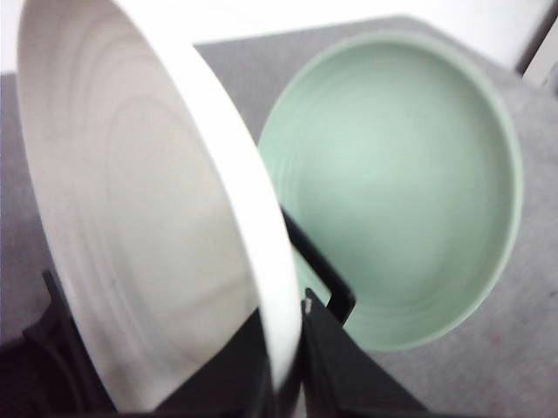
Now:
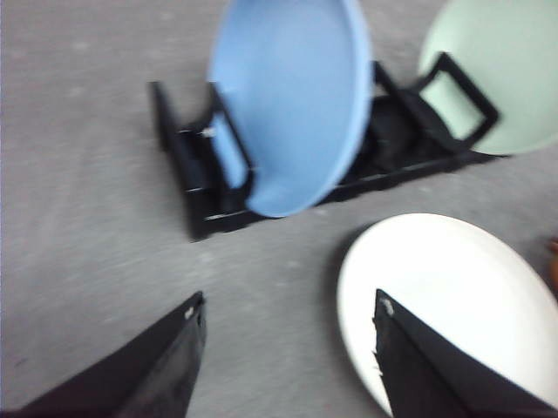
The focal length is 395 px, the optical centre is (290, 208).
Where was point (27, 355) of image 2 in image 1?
out of view
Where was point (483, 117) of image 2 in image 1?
[330, 295]
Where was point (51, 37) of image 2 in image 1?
out of view
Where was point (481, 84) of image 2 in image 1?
[328, 230]
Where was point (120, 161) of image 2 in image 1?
out of view
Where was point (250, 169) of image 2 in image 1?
out of view
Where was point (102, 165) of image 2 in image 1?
out of view
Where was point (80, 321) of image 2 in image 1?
out of view
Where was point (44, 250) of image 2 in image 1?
out of view
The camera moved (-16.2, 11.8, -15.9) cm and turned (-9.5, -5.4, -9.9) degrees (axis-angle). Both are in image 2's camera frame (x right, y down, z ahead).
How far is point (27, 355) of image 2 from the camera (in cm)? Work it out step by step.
Same point in image 1: out of view, so can't triangulate
Depth ≈ 28.6 cm
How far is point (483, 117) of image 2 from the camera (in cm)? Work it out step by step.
Same point in image 1: (330, 295)
Lens distortion: small
Corrected for the turn = (330, 295) rotated by (9.5, 5.4, 9.9) degrees = (357, 238)
Parallax in x = 357 - 483 = -126 px
Pixels from centre = 357 - 290 = 67 px
Depth = (focal length * move right - pixels from centre * move ahead) / parallax = (395 * (-16.2) - 67 * (-15.9)) / (-126) = (-6399 - (-1065.3)) / (-126) = -5333.7 / (-126) = 42.3 cm
